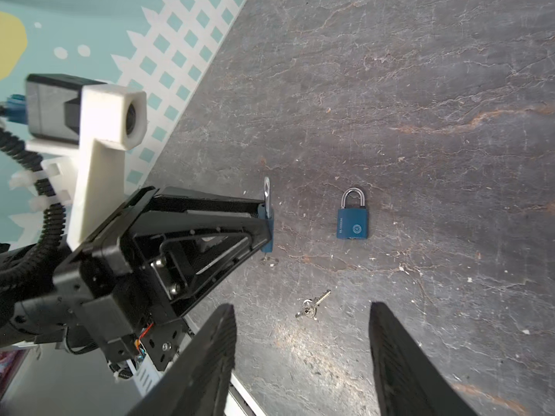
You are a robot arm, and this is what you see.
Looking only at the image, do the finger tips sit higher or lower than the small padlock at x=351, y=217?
Lower

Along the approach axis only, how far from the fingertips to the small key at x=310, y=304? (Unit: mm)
Roughly 161 mm

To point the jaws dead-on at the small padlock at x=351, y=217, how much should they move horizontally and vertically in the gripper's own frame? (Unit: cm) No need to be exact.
Right 6 cm, then down 10 cm

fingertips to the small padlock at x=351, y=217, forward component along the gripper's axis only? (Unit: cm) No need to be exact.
Roughly 21 cm

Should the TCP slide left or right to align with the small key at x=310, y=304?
Right

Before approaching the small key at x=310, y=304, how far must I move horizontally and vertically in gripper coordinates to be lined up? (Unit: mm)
Right 12 mm, then down 195 mm

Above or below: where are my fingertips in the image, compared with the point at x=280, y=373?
Above

